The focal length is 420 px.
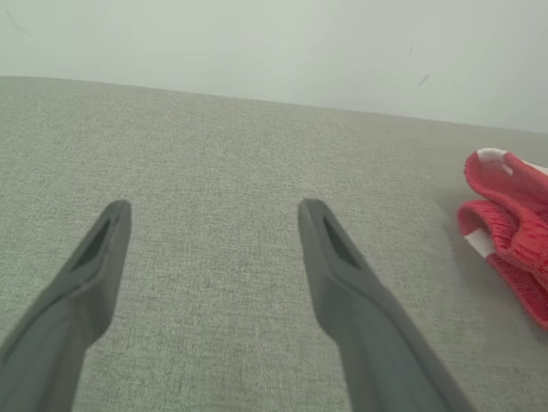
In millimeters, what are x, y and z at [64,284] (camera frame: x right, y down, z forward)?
(-40, 15, 75)

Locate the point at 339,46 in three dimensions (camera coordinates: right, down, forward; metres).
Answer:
(0.092, -0.227, 0.604)

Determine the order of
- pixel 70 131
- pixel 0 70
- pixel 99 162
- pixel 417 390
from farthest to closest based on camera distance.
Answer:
pixel 0 70 > pixel 70 131 > pixel 99 162 > pixel 417 390

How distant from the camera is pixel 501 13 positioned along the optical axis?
599mm

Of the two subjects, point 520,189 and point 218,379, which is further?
point 520,189

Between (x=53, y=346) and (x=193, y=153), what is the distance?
0.26 metres

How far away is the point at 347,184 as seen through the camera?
317 mm

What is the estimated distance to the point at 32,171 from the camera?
0.27 meters

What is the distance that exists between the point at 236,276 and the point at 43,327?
16.3 centimetres

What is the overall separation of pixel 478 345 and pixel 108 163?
0.26 metres

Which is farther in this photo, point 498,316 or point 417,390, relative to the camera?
point 498,316

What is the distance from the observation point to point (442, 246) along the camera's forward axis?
0.28 m

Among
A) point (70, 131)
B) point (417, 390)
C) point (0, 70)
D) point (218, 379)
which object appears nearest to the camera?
point (417, 390)

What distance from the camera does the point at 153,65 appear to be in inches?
23.16

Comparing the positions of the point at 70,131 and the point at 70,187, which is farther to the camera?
the point at 70,131

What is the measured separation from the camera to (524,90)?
0.66 meters

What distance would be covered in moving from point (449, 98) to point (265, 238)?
51.7 cm

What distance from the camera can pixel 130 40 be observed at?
0.57m

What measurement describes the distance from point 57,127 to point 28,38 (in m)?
0.33

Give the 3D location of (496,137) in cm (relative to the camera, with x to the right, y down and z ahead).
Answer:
(23.3, -7.3, 46.9)

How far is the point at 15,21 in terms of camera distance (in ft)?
1.74

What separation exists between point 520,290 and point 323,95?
45.3cm

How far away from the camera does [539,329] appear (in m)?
0.24
